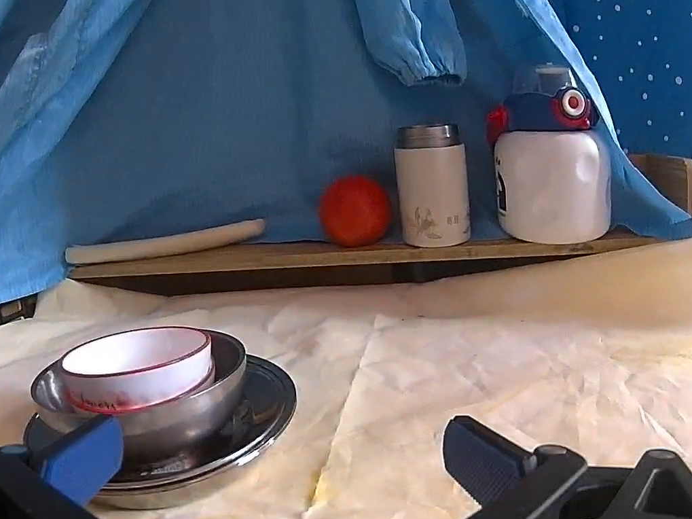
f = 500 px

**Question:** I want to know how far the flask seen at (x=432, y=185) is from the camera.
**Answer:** ~0.425 m

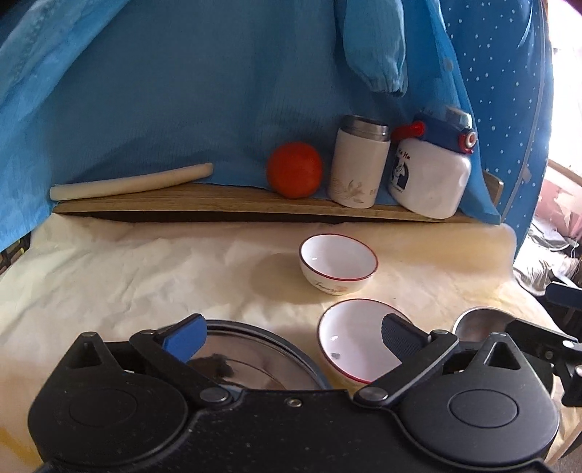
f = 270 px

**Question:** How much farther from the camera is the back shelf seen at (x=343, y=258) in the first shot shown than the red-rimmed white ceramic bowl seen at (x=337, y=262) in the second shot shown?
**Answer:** 0.145 m

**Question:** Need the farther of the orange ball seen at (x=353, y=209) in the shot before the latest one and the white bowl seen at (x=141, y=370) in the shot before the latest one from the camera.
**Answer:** The orange ball

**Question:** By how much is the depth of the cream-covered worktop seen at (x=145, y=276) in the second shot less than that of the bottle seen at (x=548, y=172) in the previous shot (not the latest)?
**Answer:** 0.100 m

